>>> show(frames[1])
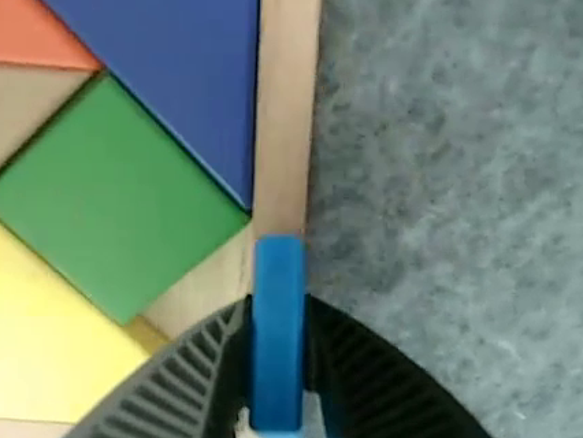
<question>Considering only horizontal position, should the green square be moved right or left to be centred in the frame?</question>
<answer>Right</answer>
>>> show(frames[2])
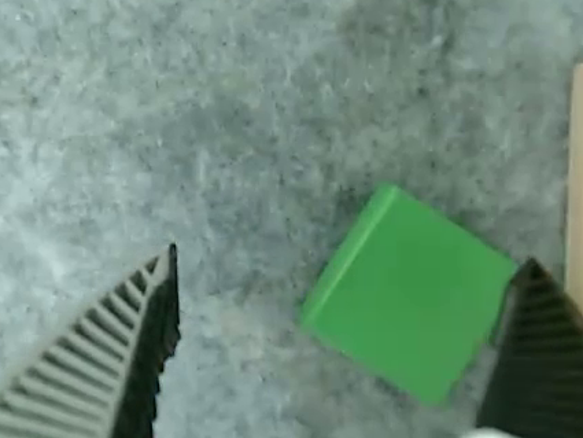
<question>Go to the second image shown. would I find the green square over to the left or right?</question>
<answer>Right</answer>
